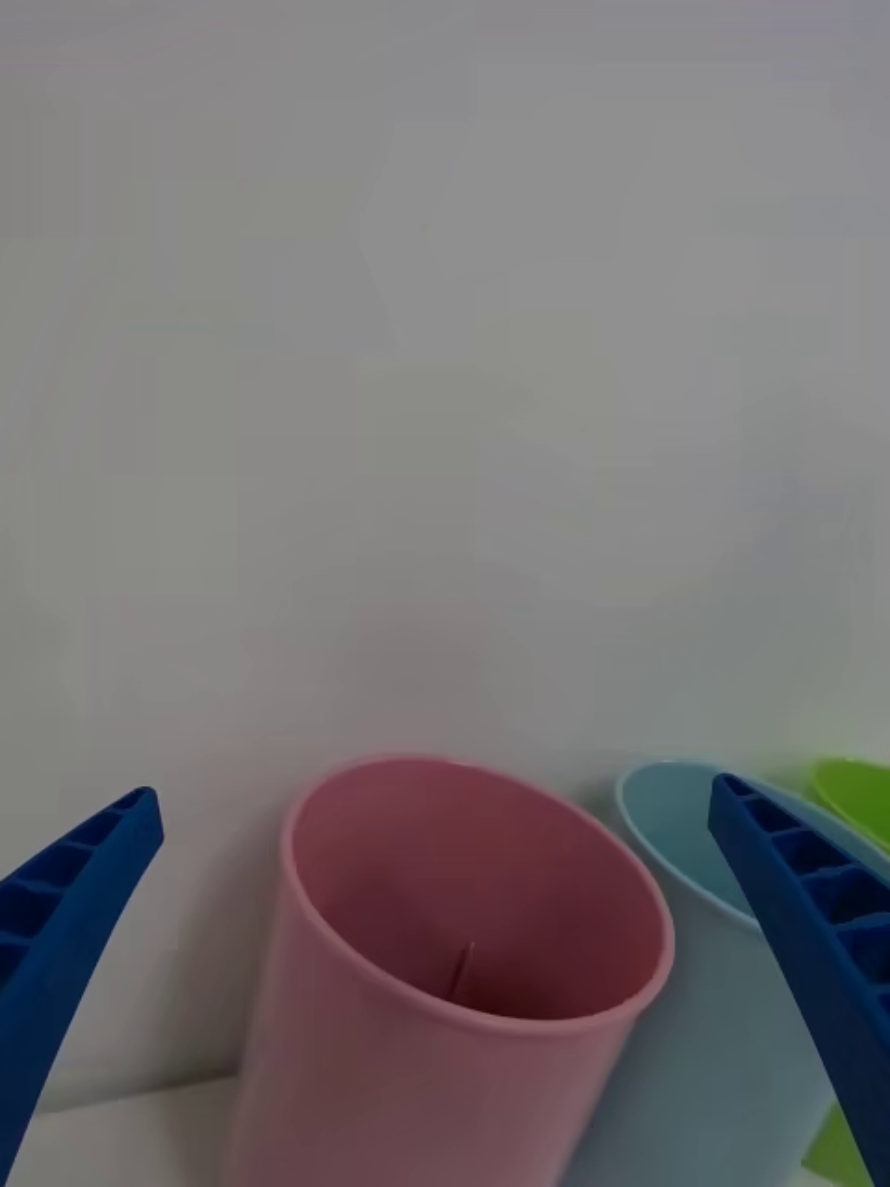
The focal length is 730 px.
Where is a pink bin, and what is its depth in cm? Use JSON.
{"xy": [427, 970], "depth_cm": 40.1}
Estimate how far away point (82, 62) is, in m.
0.246
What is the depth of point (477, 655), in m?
0.389
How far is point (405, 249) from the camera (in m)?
0.307
